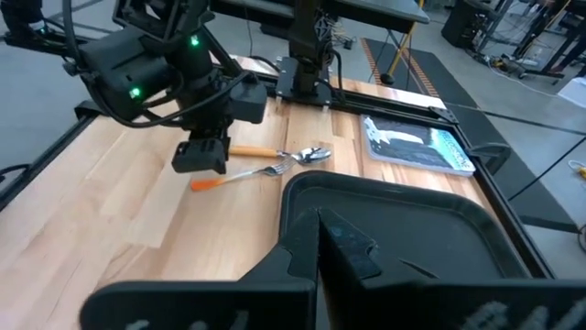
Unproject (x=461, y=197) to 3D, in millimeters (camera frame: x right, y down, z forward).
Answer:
(303, 54, 523)

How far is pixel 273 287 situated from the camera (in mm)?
35

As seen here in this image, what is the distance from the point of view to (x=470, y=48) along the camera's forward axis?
4736 mm

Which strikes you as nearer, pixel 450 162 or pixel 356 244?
pixel 356 244

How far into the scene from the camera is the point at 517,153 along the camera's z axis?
8.559ft

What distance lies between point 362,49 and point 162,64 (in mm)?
3899

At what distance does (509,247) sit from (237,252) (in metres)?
0.42

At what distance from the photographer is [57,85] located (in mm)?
2163

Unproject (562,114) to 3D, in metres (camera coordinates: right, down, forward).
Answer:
(3.287, -0.638, 3.539)

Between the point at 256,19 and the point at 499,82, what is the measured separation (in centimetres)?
418.4

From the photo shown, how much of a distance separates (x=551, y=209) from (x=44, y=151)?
2813mm

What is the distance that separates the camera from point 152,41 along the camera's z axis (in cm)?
27.7

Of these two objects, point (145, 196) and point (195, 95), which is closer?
point (195, 95)

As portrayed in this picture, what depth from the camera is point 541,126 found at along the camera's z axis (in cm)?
302.9

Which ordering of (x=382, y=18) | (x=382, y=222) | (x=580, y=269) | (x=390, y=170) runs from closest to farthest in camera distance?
(x=382, y=222) < (x=390, y=170) < (x=382, y=18) < (x=580, y=269)

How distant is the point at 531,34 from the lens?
4299 millimetres

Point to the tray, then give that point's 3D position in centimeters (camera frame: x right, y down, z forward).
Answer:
(394,206), at (17.8, 6.8, 50.8)

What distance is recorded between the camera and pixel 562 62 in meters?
4.37
